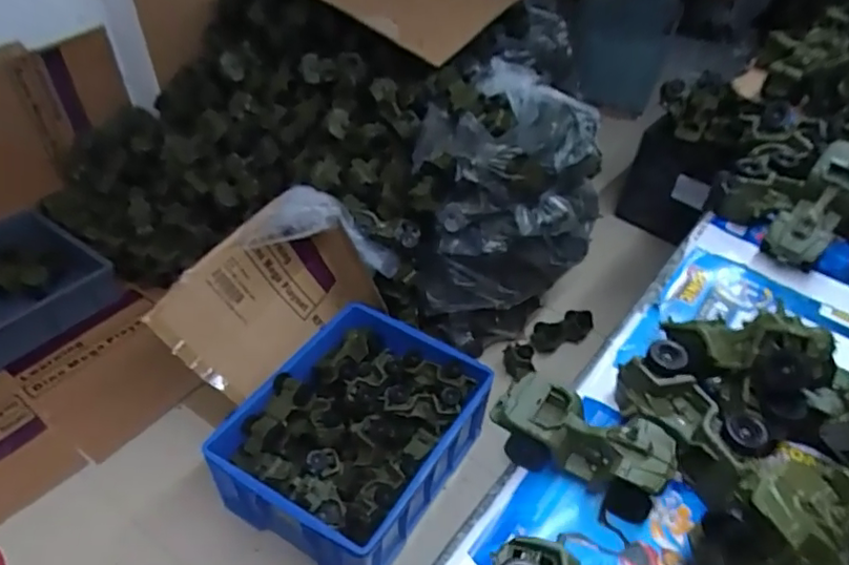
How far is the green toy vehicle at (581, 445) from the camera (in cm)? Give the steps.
Edges: (498, 400), (666, 487)
Actual size ~ 19.8 cm
Apparent size = sqrt((666 - 498)**2 + (487 - 400)**2) = 189 px
Focal length ~ 600 px
Depth = focal length * actual size / apparent size = 600 * 19.8 / 189 = 62.9 cm
